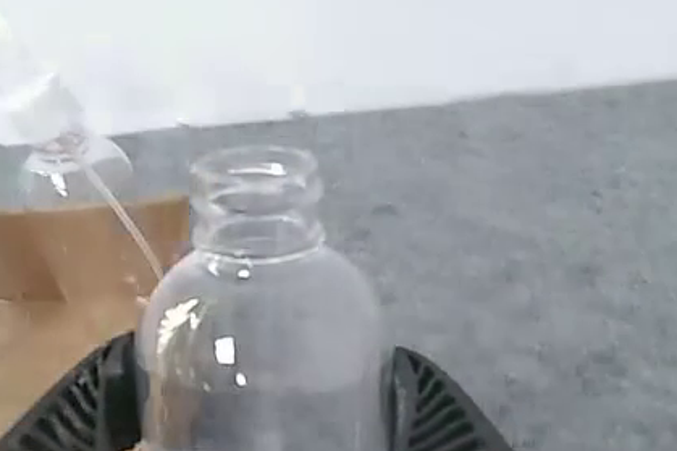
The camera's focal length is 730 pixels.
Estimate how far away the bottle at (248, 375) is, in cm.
12.8
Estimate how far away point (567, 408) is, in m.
0.258
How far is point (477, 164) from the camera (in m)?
0.370
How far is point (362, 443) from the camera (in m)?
0.129
